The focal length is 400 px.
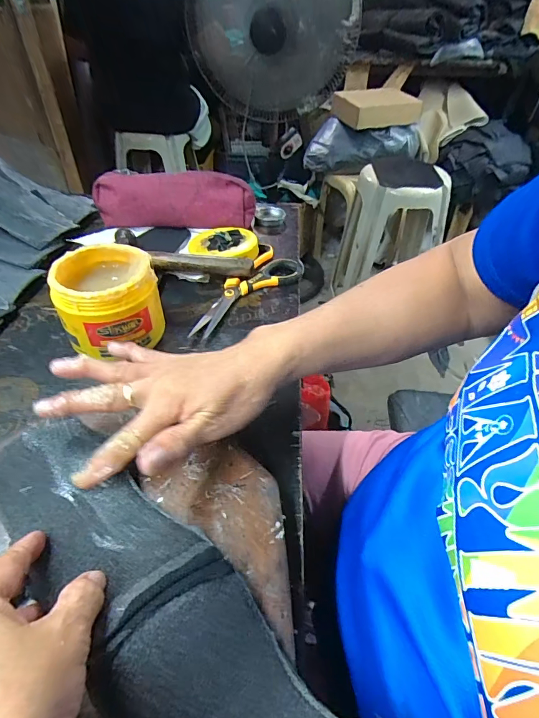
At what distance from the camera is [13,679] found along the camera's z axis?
14.6 centimetres

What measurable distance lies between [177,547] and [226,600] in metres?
0.04

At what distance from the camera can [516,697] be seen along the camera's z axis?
0.481ft

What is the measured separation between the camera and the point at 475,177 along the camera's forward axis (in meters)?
1.46

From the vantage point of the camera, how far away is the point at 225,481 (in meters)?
0.30

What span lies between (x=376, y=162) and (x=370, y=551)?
1.45 m

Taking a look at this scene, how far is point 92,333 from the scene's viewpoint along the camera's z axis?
0.37m

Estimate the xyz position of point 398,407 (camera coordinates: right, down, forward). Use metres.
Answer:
(0.212, 0.081, 0.666)

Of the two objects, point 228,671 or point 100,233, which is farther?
point 100,233

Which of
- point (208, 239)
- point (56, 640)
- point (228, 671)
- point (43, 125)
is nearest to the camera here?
point (56, 640)

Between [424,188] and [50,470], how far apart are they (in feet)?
3.92

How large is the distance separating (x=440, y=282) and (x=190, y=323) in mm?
261

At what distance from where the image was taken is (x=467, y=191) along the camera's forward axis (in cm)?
145.8

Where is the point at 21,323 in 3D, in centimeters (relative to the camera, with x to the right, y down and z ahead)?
(-27.7, -3.9, 45.0)

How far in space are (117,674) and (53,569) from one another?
0.280 ft

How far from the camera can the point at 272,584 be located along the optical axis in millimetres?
251

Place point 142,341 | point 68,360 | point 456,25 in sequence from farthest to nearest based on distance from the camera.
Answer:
point 456,25 → point 142,341 → point 68,360

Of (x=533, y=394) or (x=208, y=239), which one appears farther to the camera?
(x=208, y=239)

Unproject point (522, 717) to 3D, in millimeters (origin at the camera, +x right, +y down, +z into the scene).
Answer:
(90, 128, 144)

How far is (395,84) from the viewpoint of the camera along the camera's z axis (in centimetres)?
148.9

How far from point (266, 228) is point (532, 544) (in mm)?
547

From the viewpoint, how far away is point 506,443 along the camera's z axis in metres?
0.19

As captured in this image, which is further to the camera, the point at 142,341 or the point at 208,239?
the point at 208,239
